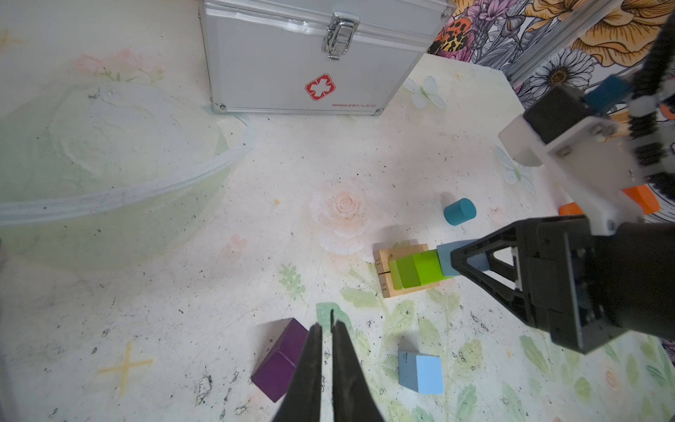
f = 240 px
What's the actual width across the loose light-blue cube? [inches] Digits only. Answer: 1.7
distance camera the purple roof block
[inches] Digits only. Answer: 7.7
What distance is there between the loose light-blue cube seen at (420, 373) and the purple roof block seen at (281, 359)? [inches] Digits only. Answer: 5.3
